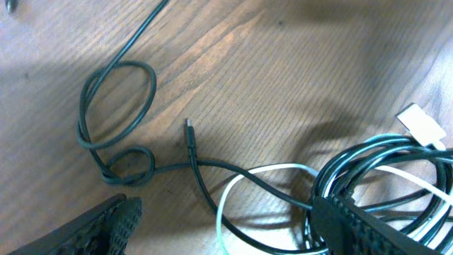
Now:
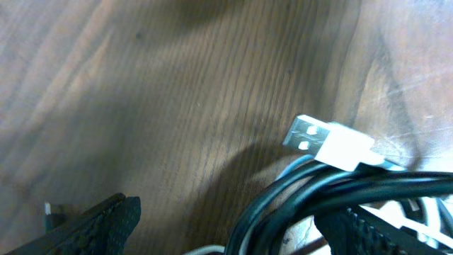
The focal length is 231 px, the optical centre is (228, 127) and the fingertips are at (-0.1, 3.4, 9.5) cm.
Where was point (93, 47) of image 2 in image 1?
[247, 17]
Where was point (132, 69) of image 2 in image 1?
[270, 43]
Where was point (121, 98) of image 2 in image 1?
[258, 58]
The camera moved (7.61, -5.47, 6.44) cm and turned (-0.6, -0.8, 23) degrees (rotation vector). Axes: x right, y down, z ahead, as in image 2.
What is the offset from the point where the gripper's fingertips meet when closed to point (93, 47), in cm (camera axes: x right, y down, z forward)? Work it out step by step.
Match in image 1: (247, 17)
Lens distortion: small
With the camera's turn undone = (247, 17) rotated by (0.6, 0.8, -23) degrees = (205, 15)
Disparity in x = 205 - 93 = 112 px
Pixels from centre = 205 - 228 = -23 px
Depth = (focal length * move right - pixels from centre * move ahead) / disparity = (231 * 7.61 - (-23) * 6.44) / 112 = (1757.91 - (-148.12)) / 112 = 1906.03 / 112 = 17.0 cm
Right of the camera = (x - centre x) * depth / focal length = (93 - 228) * 17.0 / 231 = -9.9 cm
Down from the camera = (y - centre y) * depth / focal length = (47 - 127) * 17.0 / 231 = -5.9 cm
From the fingertips = (right, down, depth) - fingertips = (-9.9, -5.9, 17.0) - (-0.1, 3.4, 9.5) = (-9.8, -9.3, 7.5) cm
If I closed now, would that point be between the fingertips? no
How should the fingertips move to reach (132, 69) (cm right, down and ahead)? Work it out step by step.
Match in image 1: (270, 43)
Lens distortion: small
With the camera's turn undone = (270, 43) rotated by (0.6, 0.8, -23) degrees = (237, 30)
Disparity in x = 237 - 132 = 105 px
Pixels from centre = 237 - 228 = 9 px
Depth = (focal length * move right - pixels from centre * move ahead) / disparity = (231 * 7.61 - 9 * 6.44) / 105 = (1757.91 - 57.96) / 105 = 1699.95 / 105 = 16.2 cm
Right of the camera = (x - centre x) * depth / focal length = (132 - 228) * 16.2 / 231 = -6.7 cm
Down from the camera = (y - centre y) * depth / focal length = (69 - 127) * 16.2 / 231 = -4.1 cm
From the fingertips = (right, down, depth) - fingertips = (-6.7, -4.1, 16.2) - (-0.1, 3.4, 9.5) = (-6.6, -7.5, 6.7) cm
If I closed now, would that point be between the fingertips? no
